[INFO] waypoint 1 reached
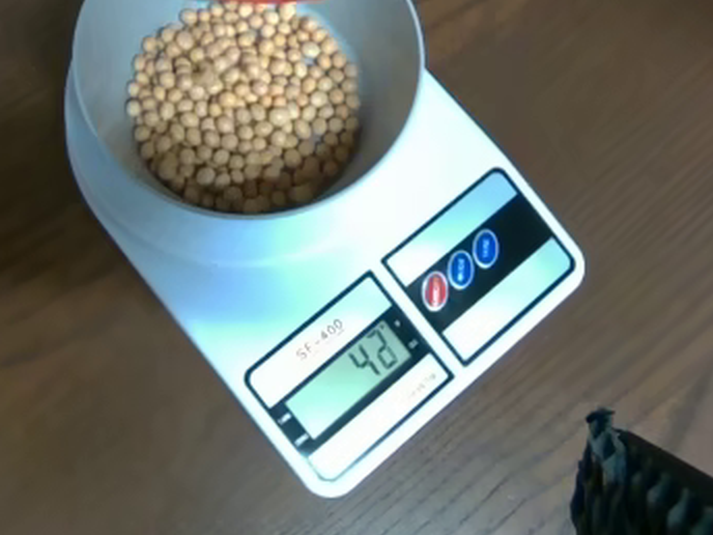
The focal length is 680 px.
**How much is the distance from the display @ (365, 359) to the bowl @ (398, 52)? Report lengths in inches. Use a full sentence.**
The distance of the display @ (365, 359) from the bowl @ (398, 52) is about 4.7 inches.

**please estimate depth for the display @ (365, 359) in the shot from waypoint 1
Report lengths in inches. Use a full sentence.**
The estimated depth of the display @ (365, 359) in the shot from waypoint 1 from the camera is 10.9 inches.

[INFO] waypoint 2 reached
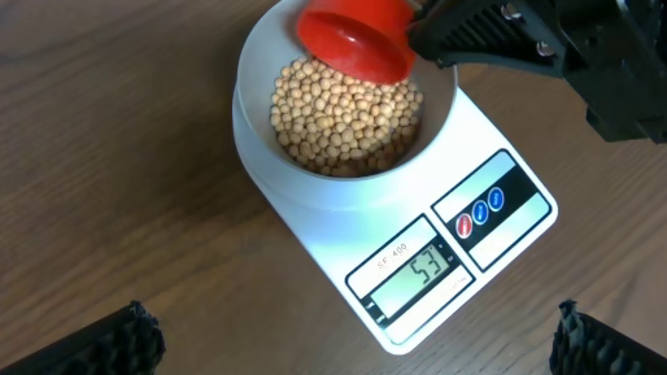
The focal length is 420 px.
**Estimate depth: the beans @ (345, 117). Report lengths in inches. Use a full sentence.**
Along the camera's viewing axis, the beans @ (345, 117) are 9.9 inches out.

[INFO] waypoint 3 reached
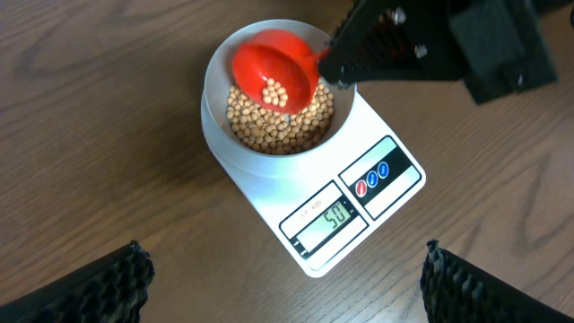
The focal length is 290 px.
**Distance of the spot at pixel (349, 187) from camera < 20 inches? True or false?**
true

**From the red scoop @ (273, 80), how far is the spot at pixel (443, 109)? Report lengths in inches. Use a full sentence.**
The spot at pixel (443, 109) lies at a distance from the red scoop @ (273, 80) of about 8.1 inches.

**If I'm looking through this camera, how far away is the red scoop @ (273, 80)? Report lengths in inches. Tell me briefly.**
The depth of the red scoop @ (273, 80) is 8.9 inches.

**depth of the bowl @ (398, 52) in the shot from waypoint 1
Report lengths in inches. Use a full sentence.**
Judging by eye, the bowl @ (398, 52) in the shot from waypoint 1 is 9.7 inches from the camera.

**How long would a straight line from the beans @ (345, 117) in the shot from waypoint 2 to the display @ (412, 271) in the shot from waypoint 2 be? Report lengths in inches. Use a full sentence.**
The distance from the beans @ (345, 117) in the shot from waypoint 2 to the display @ (412, 271) in the shot from waypoint 2 is 4.2 inches.

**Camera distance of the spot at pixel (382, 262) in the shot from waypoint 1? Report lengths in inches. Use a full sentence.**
Measured from the camera, the spot at pixel (382, 262) in the shot from waypoint 1 is 11.1 inches away.

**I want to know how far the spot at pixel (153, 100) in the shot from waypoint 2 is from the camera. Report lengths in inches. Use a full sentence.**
The camera depth at the spot at pixel (153, 100) in the shot from waypoint 2 is 12.6 inches.

